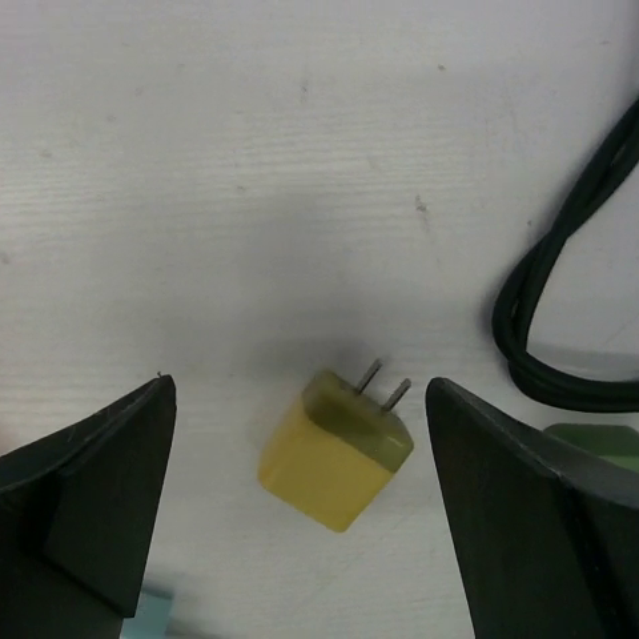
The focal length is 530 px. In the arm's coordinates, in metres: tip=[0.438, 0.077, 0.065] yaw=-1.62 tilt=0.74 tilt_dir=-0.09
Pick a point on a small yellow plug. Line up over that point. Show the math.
Small yellow plug: at (340, 445)
Where the gripper would land: (297, 356)
Offset right in the image ≈ 0.014 m
Offset up in the image ≈ -0.025 m
Image right, in the arm's axes = (cos(yaw), sin(yaw)) = (cos(-1.62), sin(-1.62)) = (-0.049, -0.999)
Image up, in the arm's axes = (-sin(yaw), cos(yaw)) = (0.999, -0.049)
Move = offset right × image right + offset up × image up = 0.014 × (-0.049, -0.999) + (-0.025) × (0.999, -0.049) = (-0.026, -0.013) m
New position = tip + move = (0.438, 0.077) + (-0.026, -0.013) = (0.412, 0.064) m
Distance to move = √((-0.026)² + (-0.013)²) = 0.029 m
Lined up before moving (within 0.02 m)? 0.029 ≥ 0.02, so no
